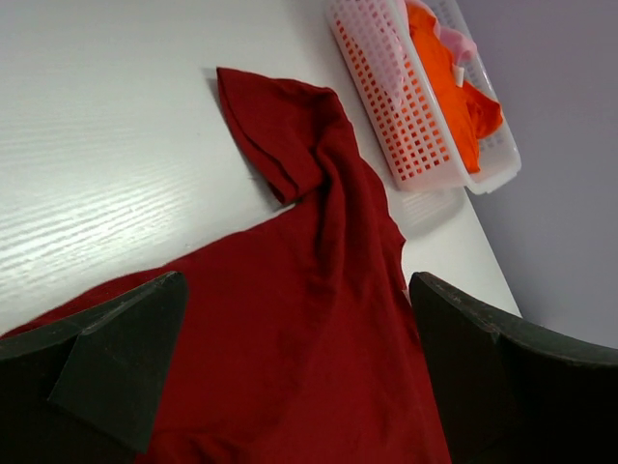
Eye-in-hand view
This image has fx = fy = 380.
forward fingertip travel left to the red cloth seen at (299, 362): 2.9 cm.
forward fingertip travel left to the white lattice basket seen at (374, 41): 38.9 cm.
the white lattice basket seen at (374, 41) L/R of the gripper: Right.
